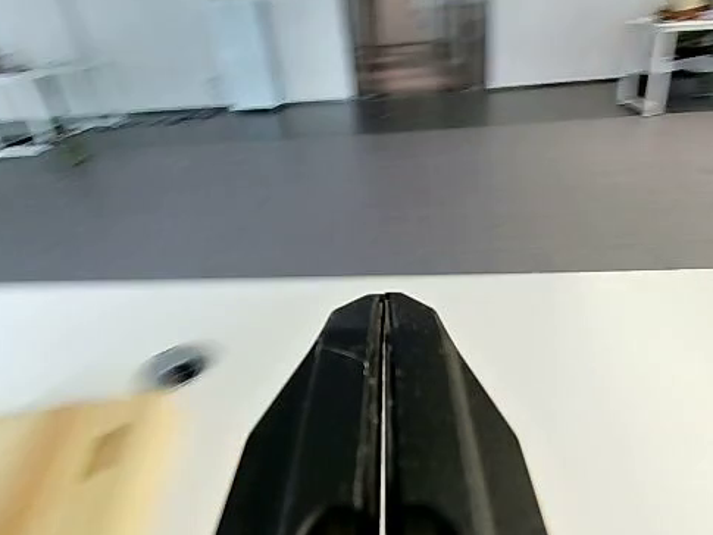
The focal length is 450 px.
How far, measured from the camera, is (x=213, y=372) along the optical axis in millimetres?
352

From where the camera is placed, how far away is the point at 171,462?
26.9 cm

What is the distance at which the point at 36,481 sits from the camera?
26.4 cm

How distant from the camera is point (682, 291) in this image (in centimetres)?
37.1

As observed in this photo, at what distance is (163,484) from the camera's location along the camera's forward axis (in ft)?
0.84

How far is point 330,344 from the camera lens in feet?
0.24

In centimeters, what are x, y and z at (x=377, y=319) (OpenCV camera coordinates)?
(0.4, 1.0, 8.2)

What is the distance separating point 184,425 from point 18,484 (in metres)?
0.09

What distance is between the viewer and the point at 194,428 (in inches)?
11.77

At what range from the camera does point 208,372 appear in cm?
35.3

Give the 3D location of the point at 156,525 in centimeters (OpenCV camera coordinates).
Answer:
(-10.1, 13.1, 23.3)

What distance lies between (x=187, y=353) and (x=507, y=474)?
1.182 feet

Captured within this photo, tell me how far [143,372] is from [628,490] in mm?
342

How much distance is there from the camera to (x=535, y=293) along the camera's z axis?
15.44 inches

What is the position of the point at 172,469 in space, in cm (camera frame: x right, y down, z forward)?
(-10.5, 11.6, 26.4)
